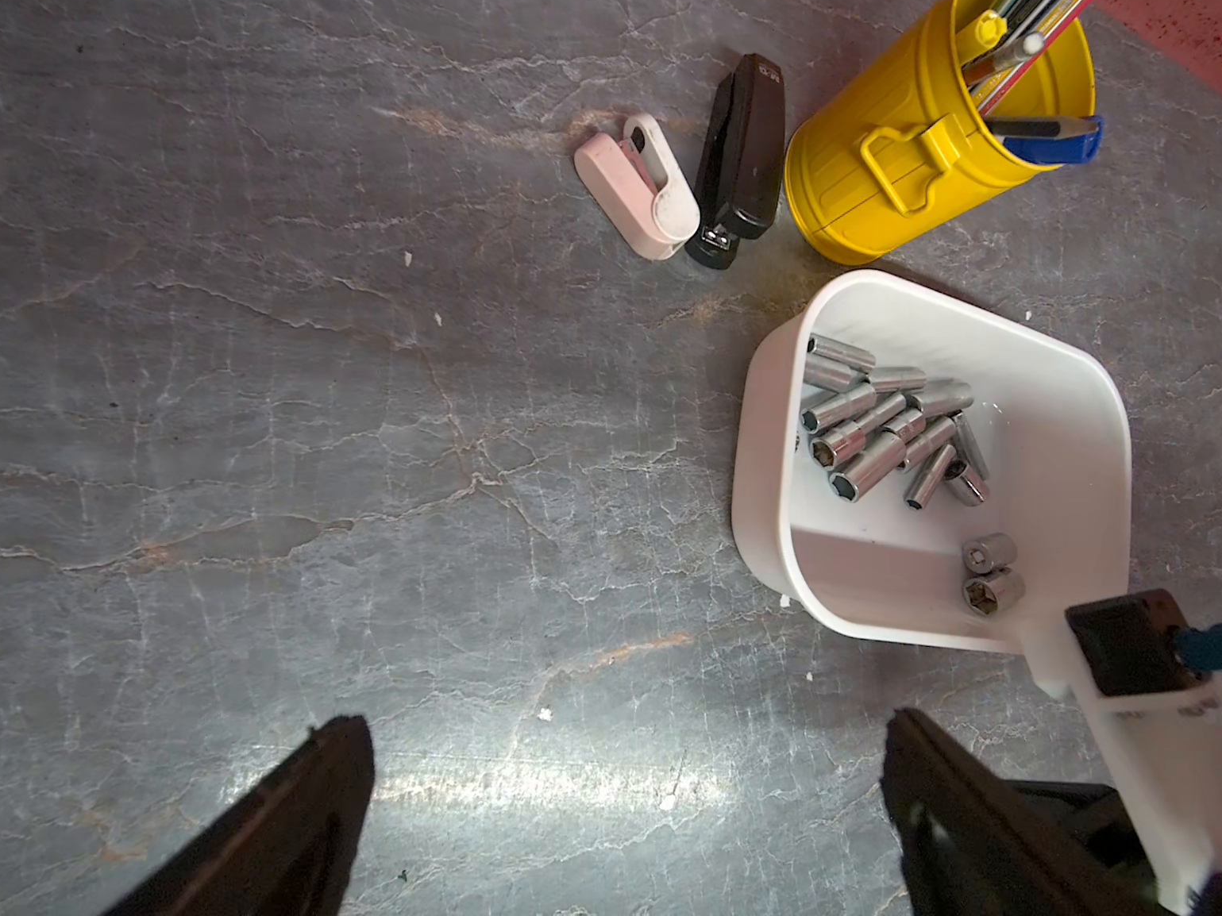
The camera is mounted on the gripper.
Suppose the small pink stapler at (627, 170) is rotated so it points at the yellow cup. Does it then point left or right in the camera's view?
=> right
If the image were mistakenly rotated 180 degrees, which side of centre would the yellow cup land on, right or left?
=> left
